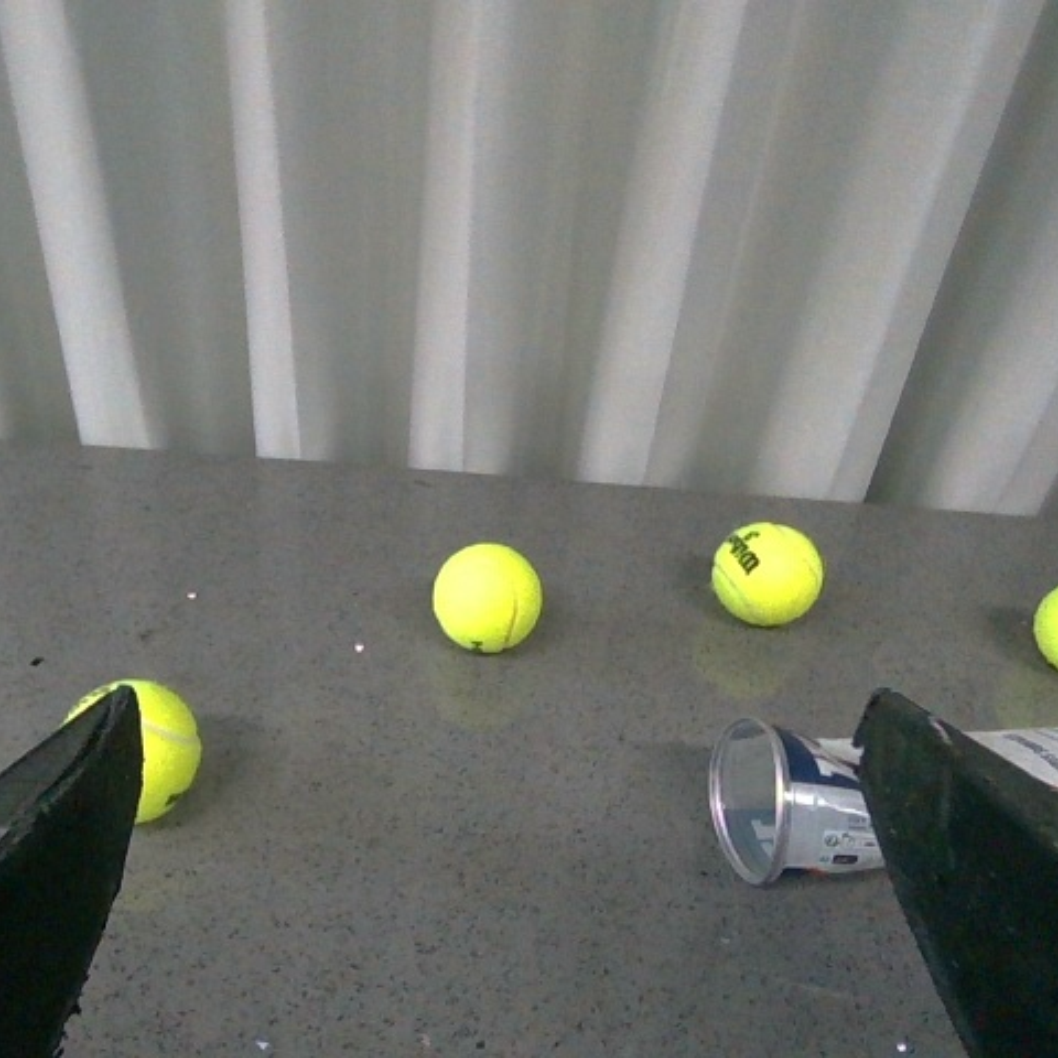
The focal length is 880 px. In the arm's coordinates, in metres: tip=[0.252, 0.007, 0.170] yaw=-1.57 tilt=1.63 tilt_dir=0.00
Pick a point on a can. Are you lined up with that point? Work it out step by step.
Can: pixel (790, 810)
Spot straight below the gripper: below the picture
Offset right in the picture ~ 0.162 m
Offset up in the picture ~ 0.207 m
Picture right, in the arm's axes = (cos(yaw), sin(yaw)) = (cos(-1.57), sin(-1.57)) = (0.001, -1.000)
Picture up, in the arm's axes = (-sin(yaw), cos(yaw)) = (1.000, 0.001)
Move = offset right * picture right + offset up * picture up = 0.162 * (0.001, -1.000) + 0.207 * (1.000, 0.001) = (0.207, -0.162) m
Goal = tip + move = (0.252, 0.007) + (0.207, -0.162) = (0.459, -0.155) m
Length of the move = sqrt(0.207**2 + (-0.162)**2) = 0.263 m
Lined up (within 0.02 m)? 0.263 >= 0.02, so no
